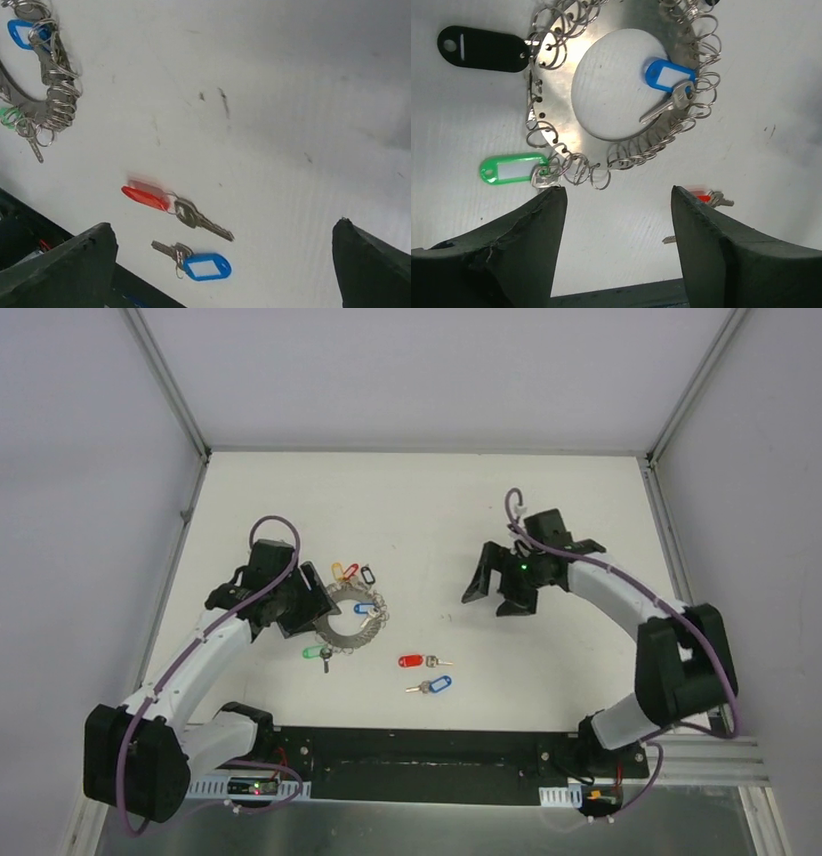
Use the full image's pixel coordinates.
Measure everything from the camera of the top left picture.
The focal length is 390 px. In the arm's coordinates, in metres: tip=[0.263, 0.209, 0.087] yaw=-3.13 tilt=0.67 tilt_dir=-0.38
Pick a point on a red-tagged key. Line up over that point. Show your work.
Red-tagged key: at (160, 201)
Where the gripper would land: (309, 147)
Offset right in the image: about -0.114 m
Offset up in the image: about -0.089 m
Image right, in the arm's axes = (cos(yaw), sin(yaw)) = (cos(-3.13), sin(-3.13)) = (-1.000, -0.012)
Image up, in the arm's axes = (-sin(yaw), cos(yaw)) = (0.012, -1.000)
Move = offset right * image right + offset up * image up = -0.114 * (-1.000, -0.012) + (-0.089) * (0.012, -1.000) = (0.113, 0.090) m
Target = tip + move = (0.263, 0.209) + (0.113, 0.090) = (0.376, 0.299) m
Distance to move = sqrt(0.113^2 + 0.090^2) = 0.144 m
Lined up before the move (within 0.02 m)? 0.144 >= 0.02, so no
